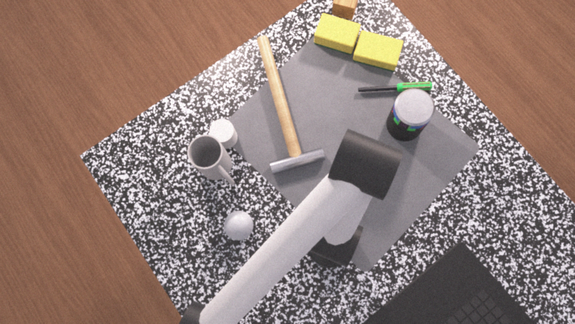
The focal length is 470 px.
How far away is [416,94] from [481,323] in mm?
438

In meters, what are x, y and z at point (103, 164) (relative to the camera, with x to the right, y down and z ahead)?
(-0.386, 0.006, 0.984)

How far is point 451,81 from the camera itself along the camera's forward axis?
99.0 cm

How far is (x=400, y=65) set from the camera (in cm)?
100.4

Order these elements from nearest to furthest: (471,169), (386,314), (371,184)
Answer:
(371,184) → (386,314) → (471,169)

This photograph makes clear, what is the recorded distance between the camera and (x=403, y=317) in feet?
2.866

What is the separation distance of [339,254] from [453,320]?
0.946 ft

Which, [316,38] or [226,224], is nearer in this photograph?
[226,224]

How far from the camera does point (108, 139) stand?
99.7 centimetres

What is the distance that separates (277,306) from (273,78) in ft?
1.515

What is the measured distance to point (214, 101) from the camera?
1005 millimetres

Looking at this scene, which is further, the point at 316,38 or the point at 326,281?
the point at 316,38

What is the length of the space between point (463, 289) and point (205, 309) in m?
0.477

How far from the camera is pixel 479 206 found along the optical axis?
92.6 cm

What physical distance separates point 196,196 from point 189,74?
1.174 meters

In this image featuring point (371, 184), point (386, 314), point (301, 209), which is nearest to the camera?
point (371, 184)

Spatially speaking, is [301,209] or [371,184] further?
[301,209]

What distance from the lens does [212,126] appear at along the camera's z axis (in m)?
0.938

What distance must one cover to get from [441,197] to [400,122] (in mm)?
182

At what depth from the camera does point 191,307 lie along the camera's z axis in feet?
2.569

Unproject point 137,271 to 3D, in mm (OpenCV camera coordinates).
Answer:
(-589, 428, 1834)

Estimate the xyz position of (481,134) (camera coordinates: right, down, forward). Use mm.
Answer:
(398, -57, 960)

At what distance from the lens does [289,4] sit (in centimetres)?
207.6
